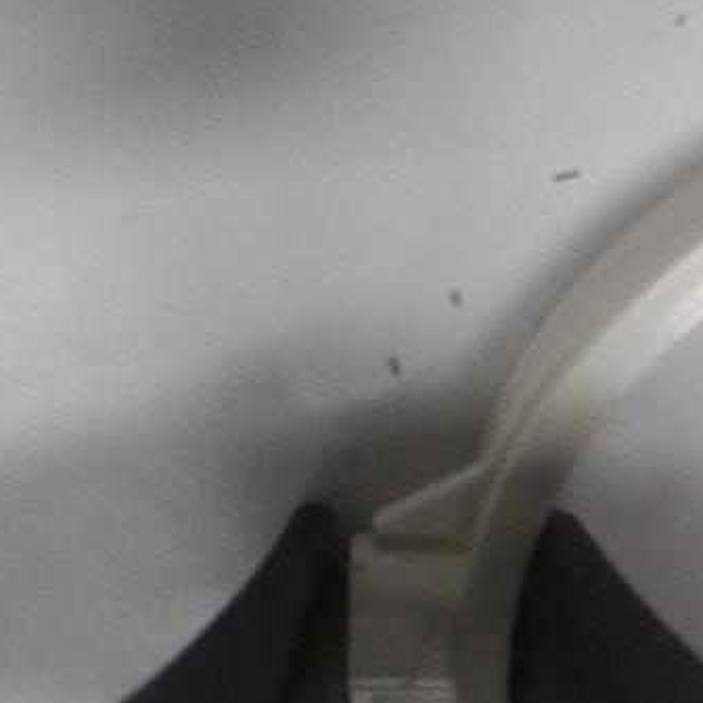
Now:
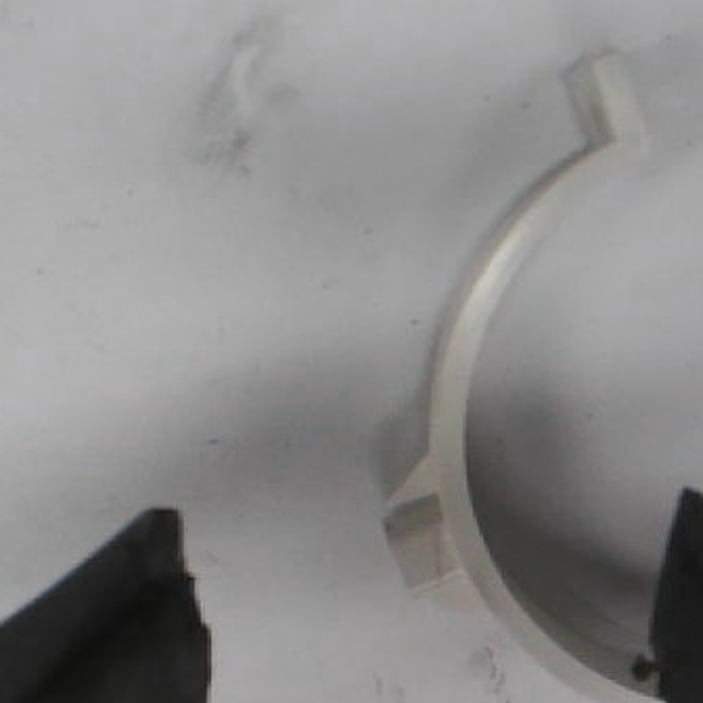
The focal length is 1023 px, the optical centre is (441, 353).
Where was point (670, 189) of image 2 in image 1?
out of view
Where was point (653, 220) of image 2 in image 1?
out of view
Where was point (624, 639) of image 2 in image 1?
out of view
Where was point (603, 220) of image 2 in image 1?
out of view
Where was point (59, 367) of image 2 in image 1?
out of view
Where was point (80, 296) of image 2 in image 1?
out of view
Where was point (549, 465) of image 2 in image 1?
out of view
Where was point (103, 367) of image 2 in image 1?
out of view
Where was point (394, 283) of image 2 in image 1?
out of view
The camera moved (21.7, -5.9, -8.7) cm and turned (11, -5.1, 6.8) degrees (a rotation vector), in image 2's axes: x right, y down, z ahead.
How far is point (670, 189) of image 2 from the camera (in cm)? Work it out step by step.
Same point in image 1: out of view, so can't triangulate
Depth ≈ 20.7 cm
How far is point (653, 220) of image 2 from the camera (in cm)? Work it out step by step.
Same point in image 1: out of view, so can't triangulate
Depth ≈ 20.8 cm
